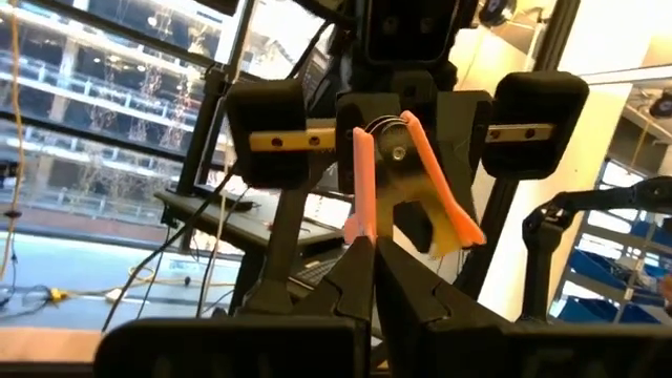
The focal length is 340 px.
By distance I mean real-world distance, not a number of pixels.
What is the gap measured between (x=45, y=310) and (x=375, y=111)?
7.870 feet

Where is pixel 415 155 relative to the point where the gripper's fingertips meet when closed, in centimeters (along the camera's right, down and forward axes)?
(1.8, -3.2, 1.5)

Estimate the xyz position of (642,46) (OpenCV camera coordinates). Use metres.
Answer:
(2.395, -1.153, 2.666)

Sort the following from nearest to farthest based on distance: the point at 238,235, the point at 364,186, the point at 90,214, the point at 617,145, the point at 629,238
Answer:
the point at 364,186
the point at 238,235
the point at 90,214
the point at 629,238
the point at 617,145

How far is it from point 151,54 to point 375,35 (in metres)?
3.113

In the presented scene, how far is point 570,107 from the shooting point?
6.96 inches

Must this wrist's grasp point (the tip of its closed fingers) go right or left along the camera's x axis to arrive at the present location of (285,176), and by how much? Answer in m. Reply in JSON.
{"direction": "left", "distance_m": 0.042}

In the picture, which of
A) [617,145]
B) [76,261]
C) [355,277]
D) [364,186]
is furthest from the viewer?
[617,145]

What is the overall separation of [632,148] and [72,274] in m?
5.406

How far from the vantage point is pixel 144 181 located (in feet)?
9.344

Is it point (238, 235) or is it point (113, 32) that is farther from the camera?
point (113, 32)

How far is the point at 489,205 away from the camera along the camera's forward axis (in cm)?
61.2

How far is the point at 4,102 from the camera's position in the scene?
2.422 metres

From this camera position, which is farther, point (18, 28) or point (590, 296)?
point (590, 296)

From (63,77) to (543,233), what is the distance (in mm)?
3250

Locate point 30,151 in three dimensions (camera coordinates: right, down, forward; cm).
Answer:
(-234.8, -31.0, 256.3)

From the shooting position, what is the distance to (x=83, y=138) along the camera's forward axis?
265.6 centimetres

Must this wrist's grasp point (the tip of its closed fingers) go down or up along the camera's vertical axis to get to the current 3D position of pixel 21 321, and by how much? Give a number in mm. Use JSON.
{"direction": "down", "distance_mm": 630}

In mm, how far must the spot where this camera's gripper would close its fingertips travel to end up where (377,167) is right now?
33

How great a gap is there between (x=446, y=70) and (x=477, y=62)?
3.304 meters

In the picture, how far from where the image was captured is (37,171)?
2595mm

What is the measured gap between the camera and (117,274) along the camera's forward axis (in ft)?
7.794

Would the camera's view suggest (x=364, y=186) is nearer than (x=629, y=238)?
Yes

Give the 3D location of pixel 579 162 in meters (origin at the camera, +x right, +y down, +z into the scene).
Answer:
(2.036, -0.257, 2.859)

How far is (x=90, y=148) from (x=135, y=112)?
17.59 inches

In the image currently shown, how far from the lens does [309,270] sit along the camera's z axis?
89.0 cm

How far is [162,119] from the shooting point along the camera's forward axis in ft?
9.214
